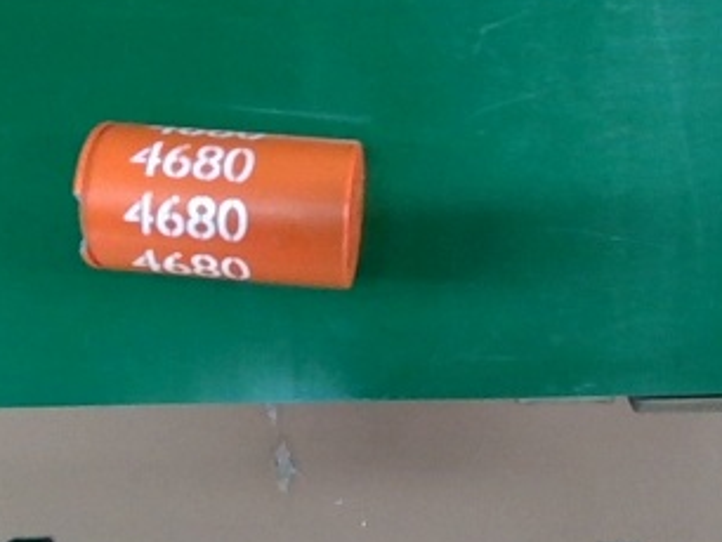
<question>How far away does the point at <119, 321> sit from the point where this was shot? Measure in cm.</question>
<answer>31.1 cm</answer>
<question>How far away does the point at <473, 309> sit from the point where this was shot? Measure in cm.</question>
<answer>29.9 cm</answer>
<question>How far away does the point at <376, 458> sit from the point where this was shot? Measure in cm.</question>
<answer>39.4 cm</answer>
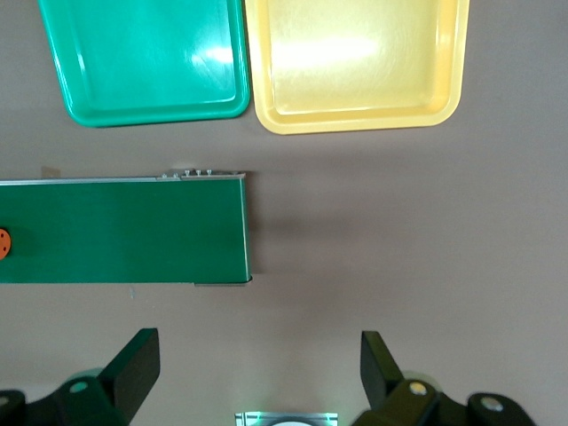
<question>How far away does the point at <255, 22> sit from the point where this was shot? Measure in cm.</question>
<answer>42.1 cm</answer>
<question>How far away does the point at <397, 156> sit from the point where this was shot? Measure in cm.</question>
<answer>49.2 cm</answer>
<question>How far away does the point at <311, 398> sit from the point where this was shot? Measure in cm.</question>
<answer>64.5 cm</answer>
